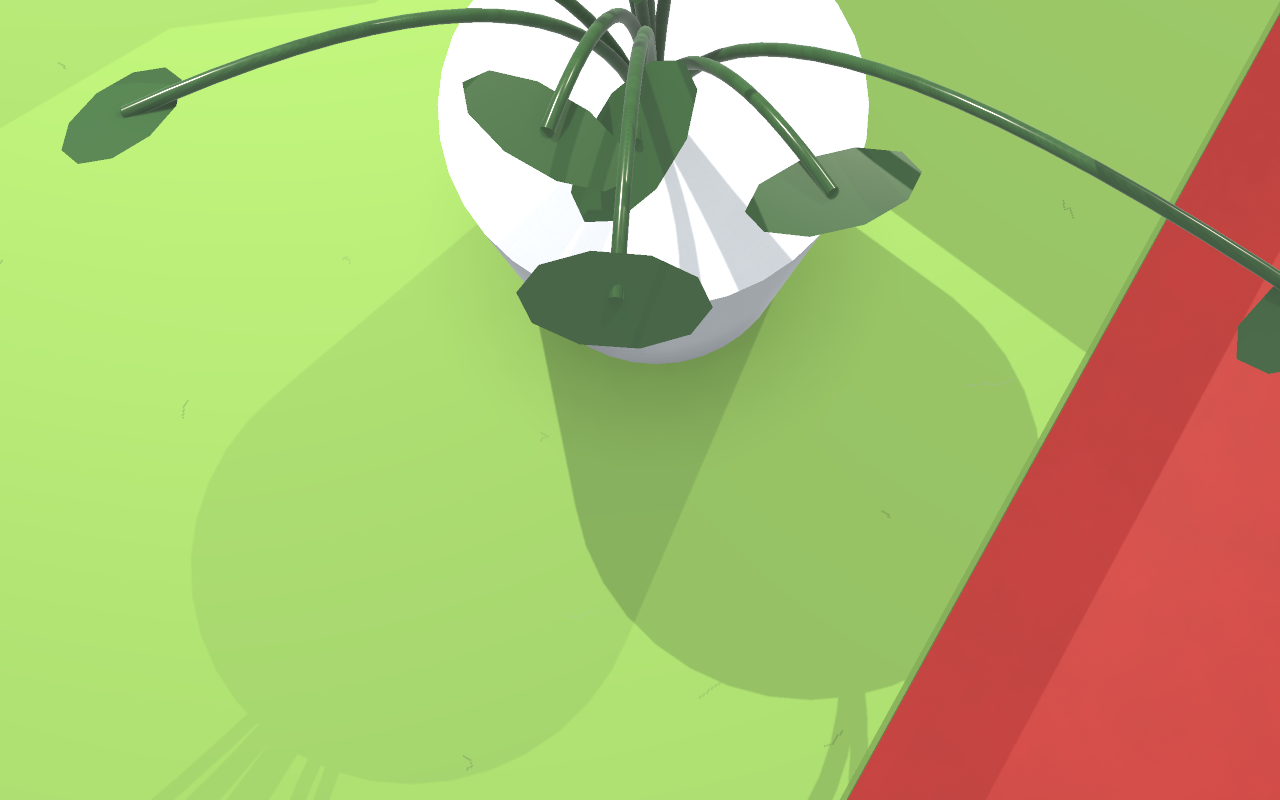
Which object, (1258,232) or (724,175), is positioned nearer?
(724,175)

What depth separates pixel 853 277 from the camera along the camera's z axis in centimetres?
95.8

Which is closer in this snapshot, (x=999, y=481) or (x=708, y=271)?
(x=708, y=271)

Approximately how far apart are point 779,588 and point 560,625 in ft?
0.254

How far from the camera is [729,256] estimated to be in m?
0.829

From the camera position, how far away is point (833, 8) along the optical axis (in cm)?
85.3

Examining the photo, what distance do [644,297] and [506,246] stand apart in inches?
7.73

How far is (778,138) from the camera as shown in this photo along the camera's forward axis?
33.09 inches

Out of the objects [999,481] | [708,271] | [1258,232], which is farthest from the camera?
[1258,232]

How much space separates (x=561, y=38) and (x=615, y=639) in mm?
212

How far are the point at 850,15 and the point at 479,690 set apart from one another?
287 mm

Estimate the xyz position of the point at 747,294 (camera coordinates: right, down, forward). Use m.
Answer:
(0.034, -0.034, 0.843)

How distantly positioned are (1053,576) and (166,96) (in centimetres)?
127.9

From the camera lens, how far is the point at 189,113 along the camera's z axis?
979 millimetres

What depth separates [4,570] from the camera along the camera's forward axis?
931 mm

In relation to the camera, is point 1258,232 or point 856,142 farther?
point 1258,232

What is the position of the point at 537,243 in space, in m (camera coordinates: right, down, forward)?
(-0.032, -0.049, 0.832)

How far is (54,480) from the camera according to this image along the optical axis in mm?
940

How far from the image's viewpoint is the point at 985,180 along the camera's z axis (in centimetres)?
96.8

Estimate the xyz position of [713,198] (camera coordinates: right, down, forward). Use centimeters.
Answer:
(2.3, -6.3, 83.5)

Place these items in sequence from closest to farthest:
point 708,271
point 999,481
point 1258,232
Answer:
point 708,271
point 999,481
point 1258,232

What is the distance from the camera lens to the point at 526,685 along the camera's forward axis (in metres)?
0.917

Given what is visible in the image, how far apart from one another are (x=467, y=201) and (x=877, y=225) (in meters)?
0.190
